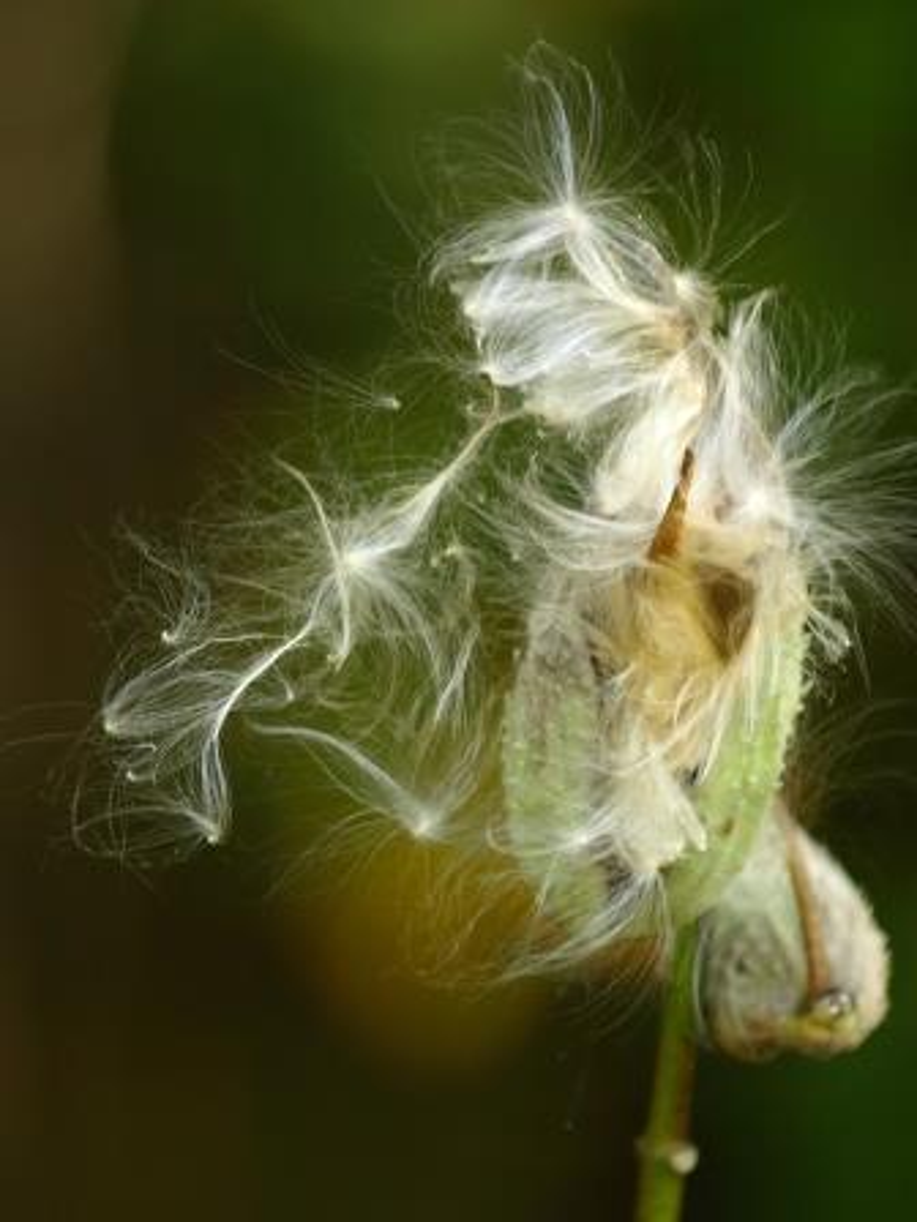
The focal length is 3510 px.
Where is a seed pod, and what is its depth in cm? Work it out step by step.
Pixel: (792, 953)
Endpoints: (784, 811), (790, 1051)
Span in the image = √((790 − 784)² + (1051 − 811)²) = 240 px
Real span ≈ 3.6 cm
Distance from the camera = focal length × real span ÷ span in the image = 3510 × 3.6 ÷ 240 = 52.6 cm
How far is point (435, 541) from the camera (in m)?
0.54
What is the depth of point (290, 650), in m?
0.54
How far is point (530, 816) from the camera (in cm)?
51.1
